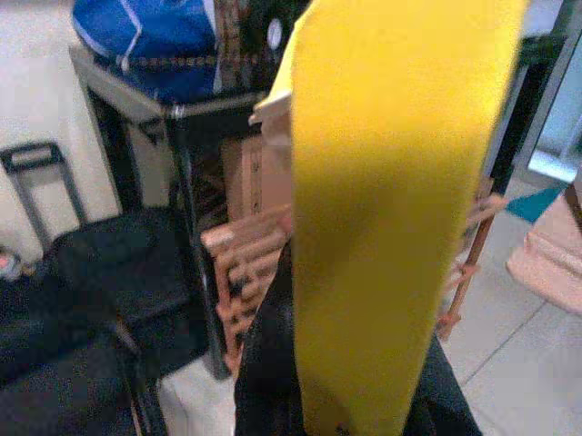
**Could you estimate how far point (121, 140) is from the camera?
A: 16.5 centimetres
B: 30.4 centimetres
C: 56.0 centimetres
D: 103.1 centimetres**
D: 103.1 centimetres

**Does point (231, 205) or point (168, 138) sit farther from the camera?
A: point (231, 205)
B: point (168, 138)**
A: point (231, 205)

**Distance of point (217, 338) from the lens?
A: 52.3 centimetres
B: 82.8 centimetres**
B: 82.8 centimetres

**Work out which of point (231, 211) and point (98, 153) is closer to the camera.
A: point (231, 211)
B: point (98, 153)**
A: point (231, 211)

